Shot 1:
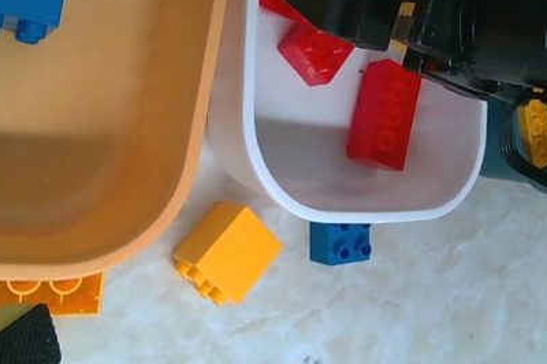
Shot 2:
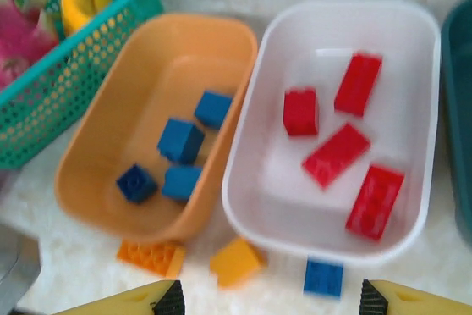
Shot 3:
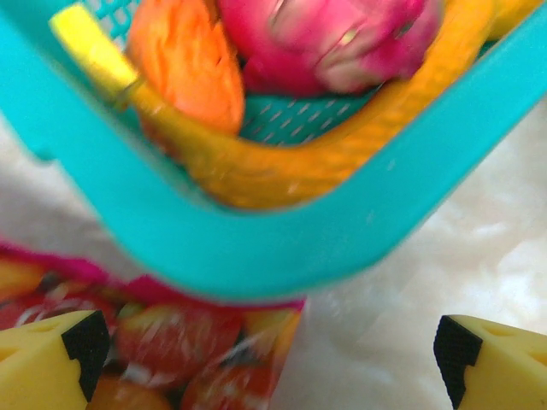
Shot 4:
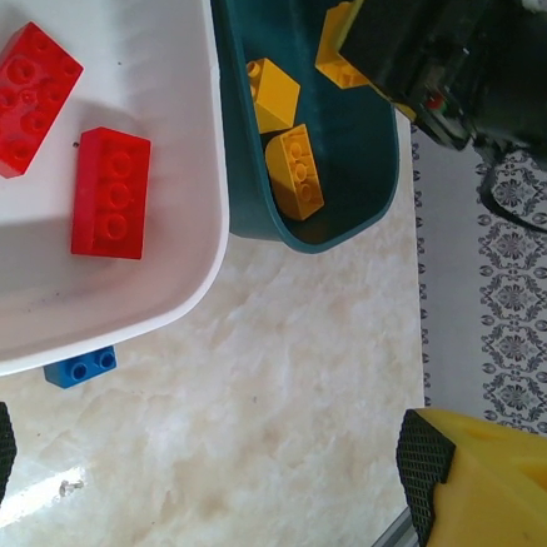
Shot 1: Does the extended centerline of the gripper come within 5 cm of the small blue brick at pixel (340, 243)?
No
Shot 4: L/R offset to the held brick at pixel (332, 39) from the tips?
7.4 cm to the right to line up with the held brick at pixel (332, 39).
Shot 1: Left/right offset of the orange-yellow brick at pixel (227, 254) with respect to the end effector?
It comes to 3.8 cm to the left.
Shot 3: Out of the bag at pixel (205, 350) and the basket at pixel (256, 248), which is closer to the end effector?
closer: the bag
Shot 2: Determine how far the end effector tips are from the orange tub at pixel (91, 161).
About 33.7 cm straight-line.
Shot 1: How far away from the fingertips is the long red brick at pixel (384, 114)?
Looks like 24.8 cm.
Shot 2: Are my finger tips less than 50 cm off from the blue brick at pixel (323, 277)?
Yes
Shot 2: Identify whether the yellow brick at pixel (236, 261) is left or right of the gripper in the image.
Easy: left.
